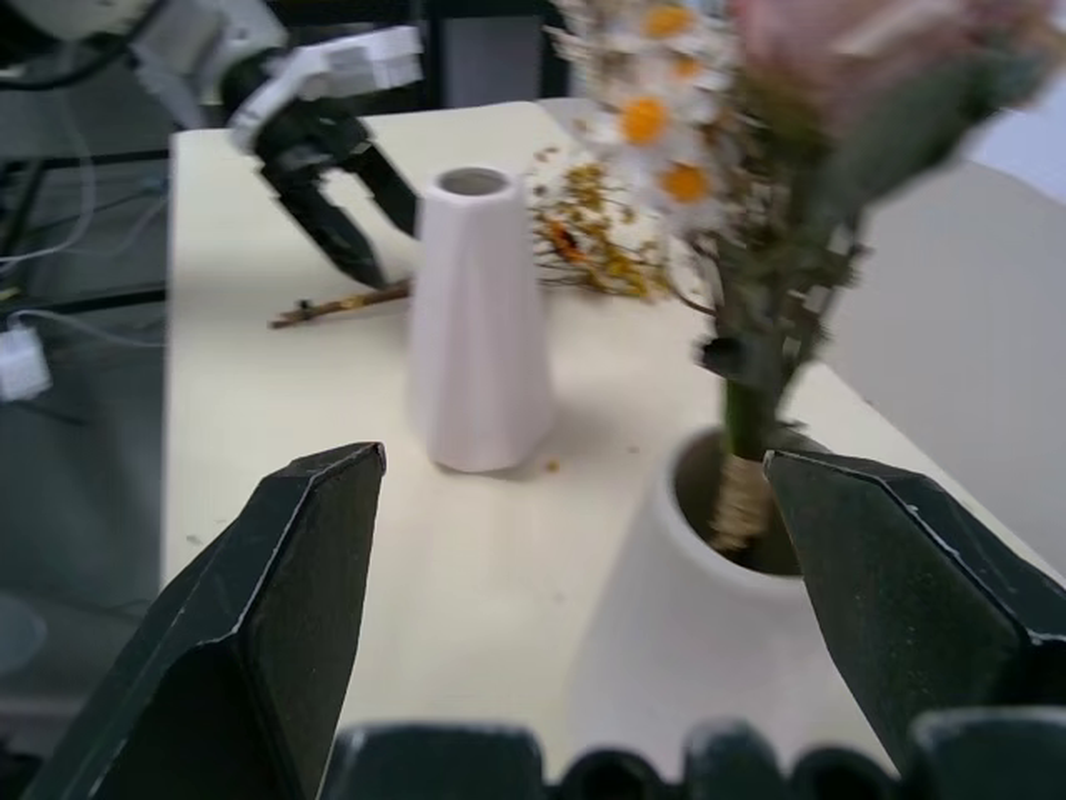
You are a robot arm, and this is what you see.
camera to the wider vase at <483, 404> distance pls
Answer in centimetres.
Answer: 31.5 centimetres
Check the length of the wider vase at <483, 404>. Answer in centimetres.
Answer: 14.6 centimetres
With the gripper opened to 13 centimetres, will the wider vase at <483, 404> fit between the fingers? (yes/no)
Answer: Yes
